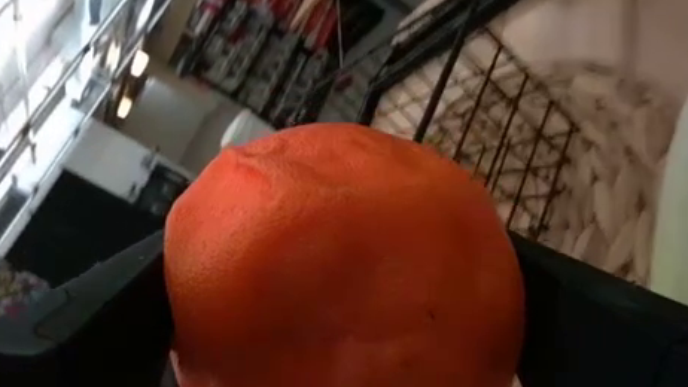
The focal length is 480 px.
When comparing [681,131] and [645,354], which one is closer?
[645,354]

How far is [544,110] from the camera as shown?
39.5 centimetres

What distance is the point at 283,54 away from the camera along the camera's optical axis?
431.1 centimetres

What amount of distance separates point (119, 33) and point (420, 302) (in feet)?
18.240

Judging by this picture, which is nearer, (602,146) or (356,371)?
(356,371)

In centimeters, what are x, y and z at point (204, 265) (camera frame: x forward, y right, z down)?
(8.3, -2.4, 1.3)

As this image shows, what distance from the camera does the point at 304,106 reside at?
4.305 metres

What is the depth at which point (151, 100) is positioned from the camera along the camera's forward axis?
4708mm

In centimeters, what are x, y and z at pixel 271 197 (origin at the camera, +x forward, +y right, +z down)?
(8.3, -1.3, 0.1)

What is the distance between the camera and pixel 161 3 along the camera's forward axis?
4871 millimetres

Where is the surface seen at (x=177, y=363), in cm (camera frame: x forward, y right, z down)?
(8.8, -3.1, 3.2)

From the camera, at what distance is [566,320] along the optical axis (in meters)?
0.082

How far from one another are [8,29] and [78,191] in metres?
1.576

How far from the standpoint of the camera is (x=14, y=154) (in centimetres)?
438.2

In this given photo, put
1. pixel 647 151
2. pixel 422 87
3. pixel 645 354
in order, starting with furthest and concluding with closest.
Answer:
pixel 422 87 → pixel 647 151 → pixel 645 354

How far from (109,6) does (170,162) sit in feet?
5.849

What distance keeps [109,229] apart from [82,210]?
0.269 m

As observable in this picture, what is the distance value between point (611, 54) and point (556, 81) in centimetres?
4.1

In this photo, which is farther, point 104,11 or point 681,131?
point 104,11

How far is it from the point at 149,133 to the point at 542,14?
477.4 centimetres

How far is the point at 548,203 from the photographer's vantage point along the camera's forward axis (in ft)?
1.107

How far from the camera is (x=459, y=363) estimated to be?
0.087 m

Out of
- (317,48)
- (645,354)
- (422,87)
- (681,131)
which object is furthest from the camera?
(317,48)
